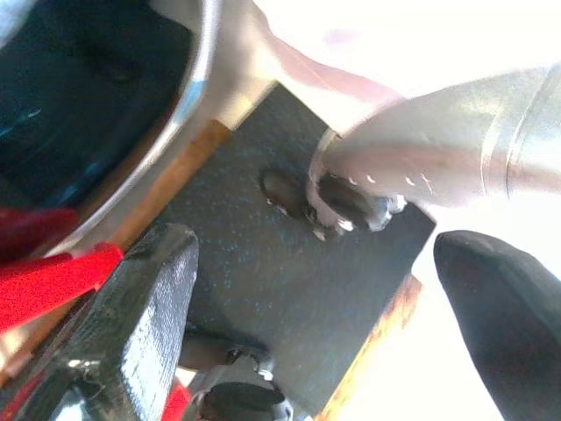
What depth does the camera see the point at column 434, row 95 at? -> About 0.228m.
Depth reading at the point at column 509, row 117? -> About 0.176m.
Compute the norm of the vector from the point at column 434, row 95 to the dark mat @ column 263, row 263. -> About 0.528m.
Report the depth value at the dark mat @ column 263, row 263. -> About 0.705m.
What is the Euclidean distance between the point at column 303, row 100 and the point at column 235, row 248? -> About 0.345m.
